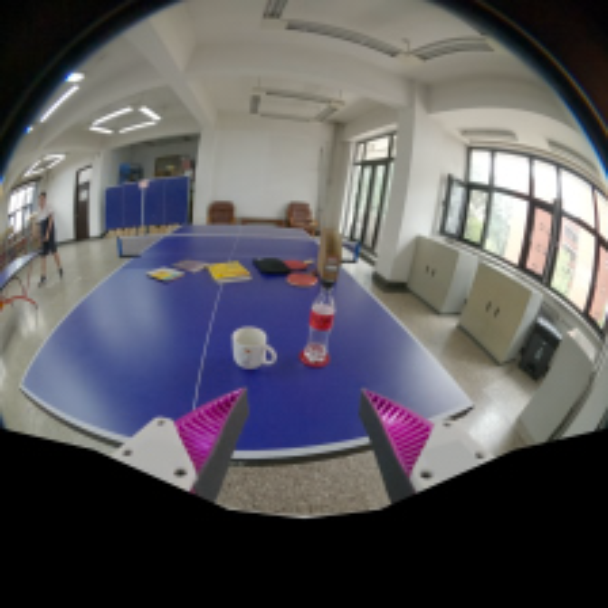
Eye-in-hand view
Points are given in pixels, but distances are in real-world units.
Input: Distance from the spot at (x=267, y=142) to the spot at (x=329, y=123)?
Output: 6.5 feet
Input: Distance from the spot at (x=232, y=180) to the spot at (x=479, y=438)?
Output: 23.8 feet
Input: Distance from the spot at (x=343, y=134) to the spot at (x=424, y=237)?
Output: 15.2 feet
